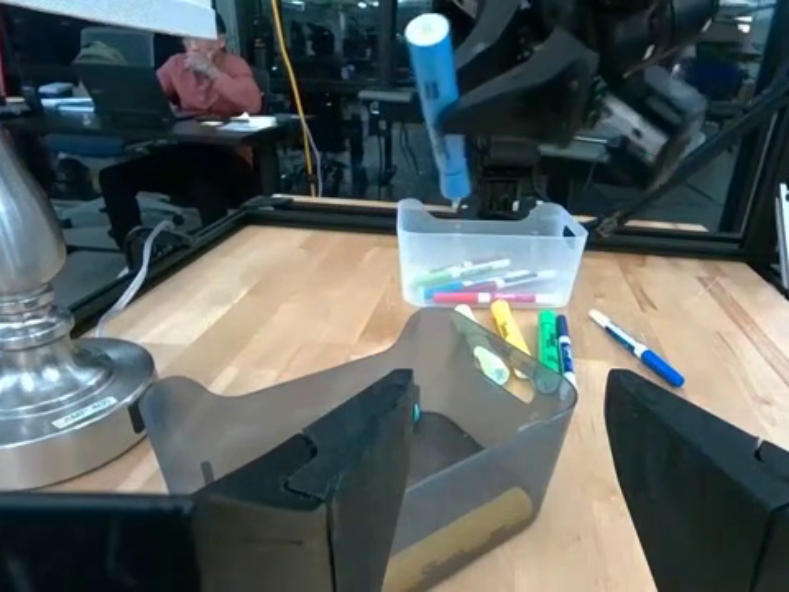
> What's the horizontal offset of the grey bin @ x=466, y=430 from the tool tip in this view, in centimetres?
Probably 0.2 cm left.
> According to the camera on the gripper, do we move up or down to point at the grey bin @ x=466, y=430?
Down from the camera's view.
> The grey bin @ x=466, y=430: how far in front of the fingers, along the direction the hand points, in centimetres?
22.2 cm in the pointing direction.
